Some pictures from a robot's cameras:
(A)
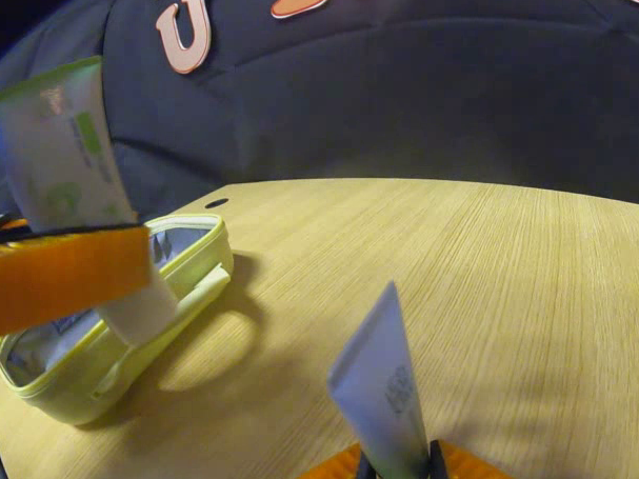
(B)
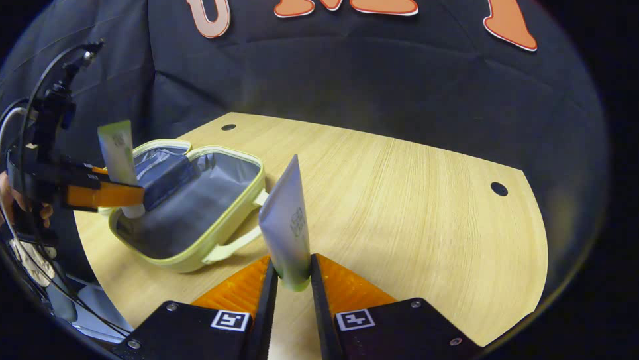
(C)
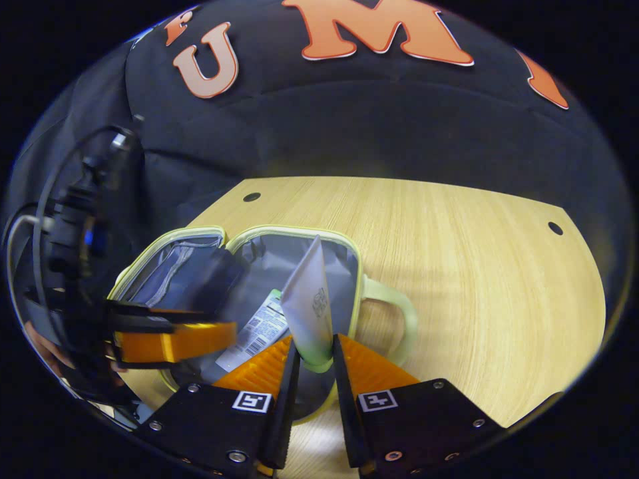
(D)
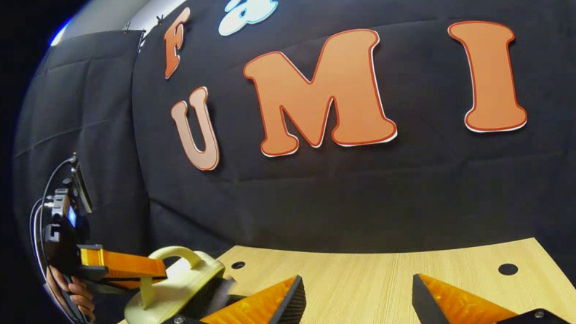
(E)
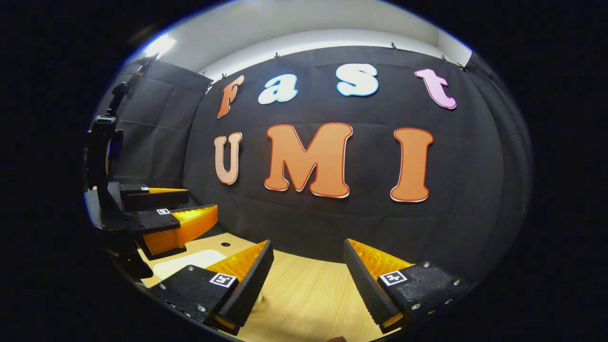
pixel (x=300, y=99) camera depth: 594 mm.
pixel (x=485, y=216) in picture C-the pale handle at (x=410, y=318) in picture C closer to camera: The pale handle at (x=410, y=318) in picture C.
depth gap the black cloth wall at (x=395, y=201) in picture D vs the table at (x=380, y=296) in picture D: 91 mm.
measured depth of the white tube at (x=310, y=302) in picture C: 94 mm.
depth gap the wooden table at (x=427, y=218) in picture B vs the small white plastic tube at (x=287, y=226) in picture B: 240 mm.
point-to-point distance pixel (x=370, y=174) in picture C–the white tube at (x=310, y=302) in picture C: 500 mm.
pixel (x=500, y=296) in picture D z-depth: 247 mm.
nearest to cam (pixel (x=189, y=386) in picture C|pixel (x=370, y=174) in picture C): Pixel (x=189, y=386) in picture C.
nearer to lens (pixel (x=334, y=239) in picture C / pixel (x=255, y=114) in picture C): Pixel (x=334, y=239) in picture C.
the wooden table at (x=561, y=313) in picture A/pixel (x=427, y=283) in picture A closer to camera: The wooden table at (x=561, y=313) in picture A.
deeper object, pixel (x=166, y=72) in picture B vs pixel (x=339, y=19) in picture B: Pixel (x=166, y=72) in picture B.
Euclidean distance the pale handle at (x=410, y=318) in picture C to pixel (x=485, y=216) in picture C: 333 mm.
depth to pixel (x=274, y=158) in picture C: 558 mm.
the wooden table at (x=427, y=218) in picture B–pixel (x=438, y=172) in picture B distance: 162 mm.
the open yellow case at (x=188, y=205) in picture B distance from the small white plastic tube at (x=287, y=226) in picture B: 349 mm.
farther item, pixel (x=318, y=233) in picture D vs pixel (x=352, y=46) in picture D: Pixel (x=318, y=233) in picture D.
